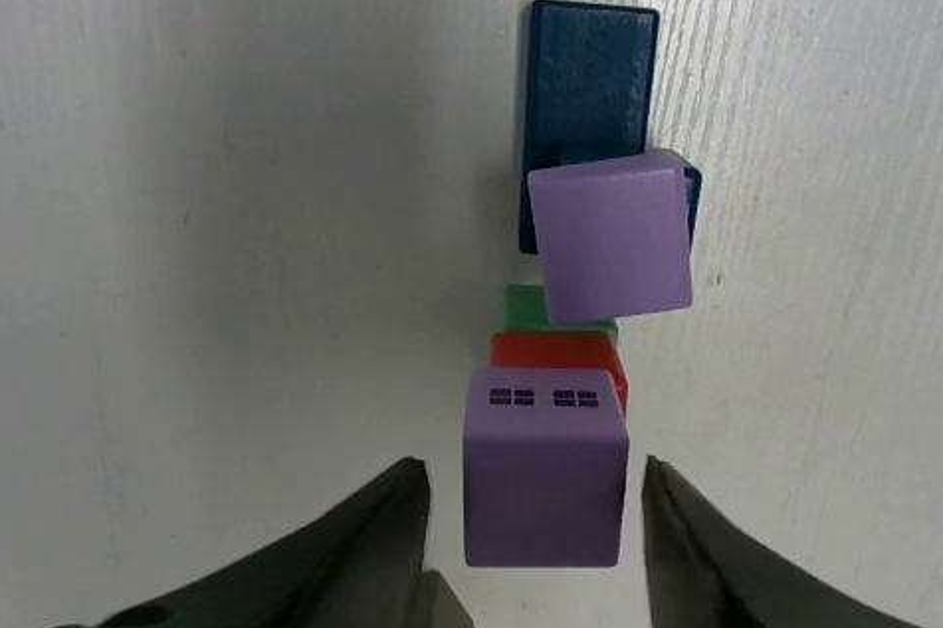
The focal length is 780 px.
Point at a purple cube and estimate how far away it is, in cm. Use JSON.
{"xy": [547, 434], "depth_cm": 13.7}
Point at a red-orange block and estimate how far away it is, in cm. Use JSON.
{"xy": [516, 347], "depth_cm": 17.7}
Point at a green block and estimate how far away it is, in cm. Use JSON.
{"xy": [523, 298], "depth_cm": 20.8}
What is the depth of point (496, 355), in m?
0.173
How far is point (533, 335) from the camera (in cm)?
18.4
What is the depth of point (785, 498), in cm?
25.6
